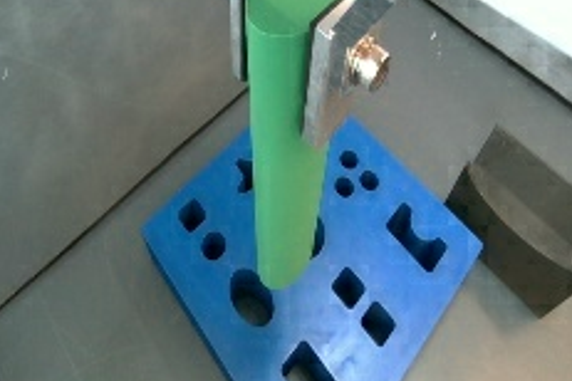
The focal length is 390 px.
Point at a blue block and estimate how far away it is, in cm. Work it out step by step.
Location: (328, 270)
Opposite edges: (223, 370), (414, 179)
Size in pixels = √((414 − 223)² + (370 − 179)²) = 270 px
Actual size ≈ 23.0 cm
Distance = focal length × actual size ÷ size in pixels = 390 × 23.0 ÷ 270 = 33.2 cm
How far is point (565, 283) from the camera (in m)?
0.343
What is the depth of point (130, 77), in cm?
42.7
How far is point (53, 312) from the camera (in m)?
0.383
